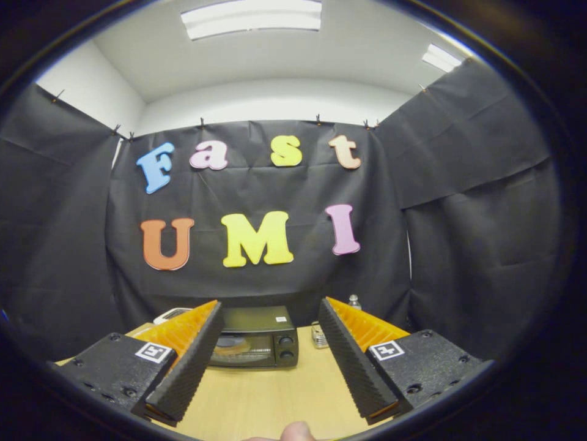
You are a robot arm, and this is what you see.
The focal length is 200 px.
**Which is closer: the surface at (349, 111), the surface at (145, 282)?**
Should be the surface at (145, 282).

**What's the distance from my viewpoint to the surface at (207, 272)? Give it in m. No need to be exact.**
0.65 m, roughly.

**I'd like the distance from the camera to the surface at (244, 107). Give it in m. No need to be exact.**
Somewhere near 1.02 m.

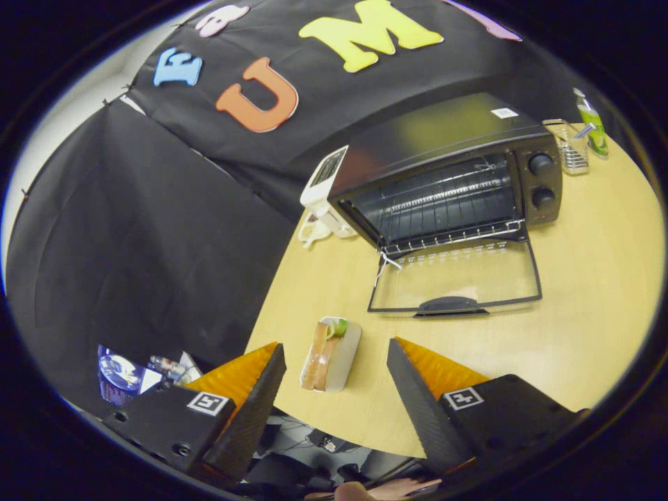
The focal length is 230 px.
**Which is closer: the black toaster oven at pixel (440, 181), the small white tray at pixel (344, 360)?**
Should be the small white tray.

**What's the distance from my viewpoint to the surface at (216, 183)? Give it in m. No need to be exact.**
0.88 m, roughly.

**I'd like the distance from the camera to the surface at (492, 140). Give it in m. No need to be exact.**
Somewhere near 0.19 m.

